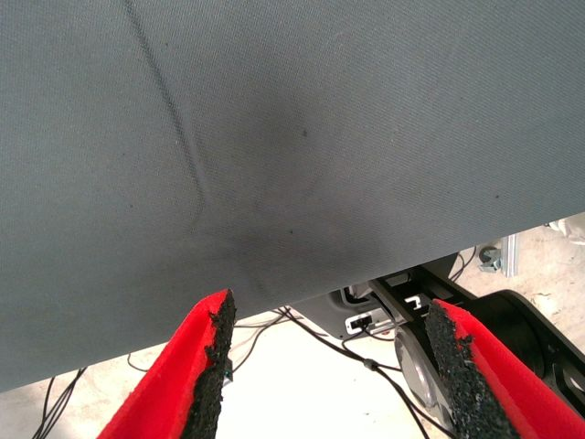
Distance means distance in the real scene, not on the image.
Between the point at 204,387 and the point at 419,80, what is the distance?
0.142 metres

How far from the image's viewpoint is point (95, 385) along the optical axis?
128.9cm

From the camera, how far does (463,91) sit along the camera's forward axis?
6.16 inches

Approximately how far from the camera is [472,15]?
0.143m

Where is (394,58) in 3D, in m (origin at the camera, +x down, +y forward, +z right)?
(-0.068, 0.145, 0.039)

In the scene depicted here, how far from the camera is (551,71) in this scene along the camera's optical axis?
160mm

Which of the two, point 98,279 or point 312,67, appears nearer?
point 312,67

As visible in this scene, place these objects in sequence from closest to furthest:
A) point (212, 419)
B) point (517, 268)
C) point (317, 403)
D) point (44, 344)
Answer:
point (212, 419) < point (44, 344) < point (517, 268) < point (317, 403)

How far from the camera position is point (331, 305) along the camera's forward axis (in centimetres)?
93.2

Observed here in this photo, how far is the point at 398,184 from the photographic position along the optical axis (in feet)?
0.558

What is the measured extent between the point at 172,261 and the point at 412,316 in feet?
1.623

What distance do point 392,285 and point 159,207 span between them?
0.666 meters

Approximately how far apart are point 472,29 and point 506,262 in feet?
4.540

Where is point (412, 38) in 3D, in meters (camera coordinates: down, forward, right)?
(-0.075, 0.143, 0.046)

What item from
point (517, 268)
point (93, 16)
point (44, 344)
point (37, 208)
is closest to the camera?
point (93, 16)

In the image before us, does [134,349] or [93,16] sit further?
[134,349]

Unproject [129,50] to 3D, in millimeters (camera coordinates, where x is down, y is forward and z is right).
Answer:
(-62, 126, -61)

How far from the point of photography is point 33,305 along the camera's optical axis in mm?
161

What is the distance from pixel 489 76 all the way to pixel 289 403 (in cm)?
161.0

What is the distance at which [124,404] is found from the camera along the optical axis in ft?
0.208

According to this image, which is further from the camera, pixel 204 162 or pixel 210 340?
pixel 204 162

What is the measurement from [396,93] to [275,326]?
1262 mm

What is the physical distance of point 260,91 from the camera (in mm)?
140
